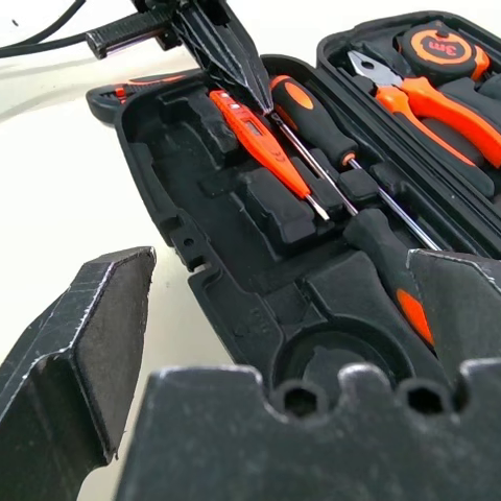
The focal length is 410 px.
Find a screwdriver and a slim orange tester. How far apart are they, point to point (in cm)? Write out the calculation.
Screwdriver: pixel (328, 125), depth ≈ 25.6 cm
Slim orange tester: pixel (265, 146), depth ≈ 24.0 cm
Gap in the image plane ≈ 4.3 cm
Depth gap = 25.6 - 24.0 = 1.6 cm
Distance = √(gap in the image plane² + depth gap²) = √(4.3² + 1.6²) = 4.6 cm
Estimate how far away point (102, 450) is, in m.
0.068
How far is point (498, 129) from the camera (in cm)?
25.3
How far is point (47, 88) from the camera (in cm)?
31.9
